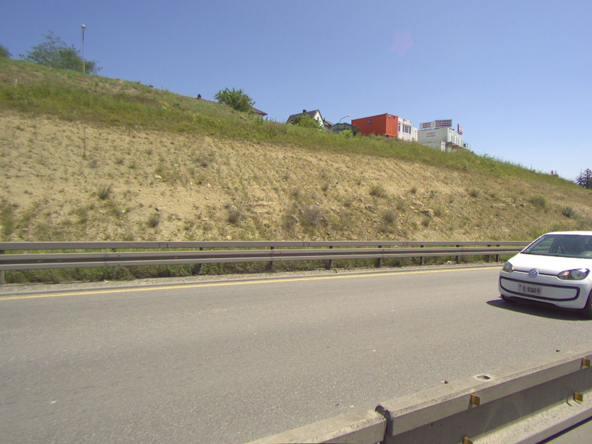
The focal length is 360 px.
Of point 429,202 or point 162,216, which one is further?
point 429,202

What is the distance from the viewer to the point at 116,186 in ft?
48.4

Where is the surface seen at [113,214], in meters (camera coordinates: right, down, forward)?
(-6.38, -0.24, 13.20)

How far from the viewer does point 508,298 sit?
721 centimetres

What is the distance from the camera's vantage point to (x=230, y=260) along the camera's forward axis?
33.2 feet

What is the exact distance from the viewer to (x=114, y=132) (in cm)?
1814

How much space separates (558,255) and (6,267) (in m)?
10.9

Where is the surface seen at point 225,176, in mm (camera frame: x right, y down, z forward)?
(-3350, -2111, 17740)

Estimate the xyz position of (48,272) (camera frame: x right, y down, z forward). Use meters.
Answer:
(-5.31, 1.05, 8.16)

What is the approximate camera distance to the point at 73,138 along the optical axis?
1653 centimetres

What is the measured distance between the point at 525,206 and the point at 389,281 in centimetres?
2538

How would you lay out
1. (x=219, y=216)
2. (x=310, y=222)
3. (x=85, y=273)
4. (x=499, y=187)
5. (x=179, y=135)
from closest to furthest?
(x=85, y=273)
(x=219, y=216)
(x=310, y=222)
(x=179, y=135)
(x=499, y=187)

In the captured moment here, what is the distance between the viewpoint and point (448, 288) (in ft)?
27.3

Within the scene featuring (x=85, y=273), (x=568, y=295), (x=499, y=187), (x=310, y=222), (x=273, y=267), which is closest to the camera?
(x=568, y=295)

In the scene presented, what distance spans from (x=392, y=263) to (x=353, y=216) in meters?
6.49

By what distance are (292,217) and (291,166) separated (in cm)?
567

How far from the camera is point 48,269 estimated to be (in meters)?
8.20

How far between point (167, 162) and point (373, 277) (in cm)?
1179

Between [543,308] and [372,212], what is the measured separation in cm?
1306

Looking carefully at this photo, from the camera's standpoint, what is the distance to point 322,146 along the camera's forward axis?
25.5m

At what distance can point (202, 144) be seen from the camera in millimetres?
19856

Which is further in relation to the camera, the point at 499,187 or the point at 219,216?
the point at 499,187
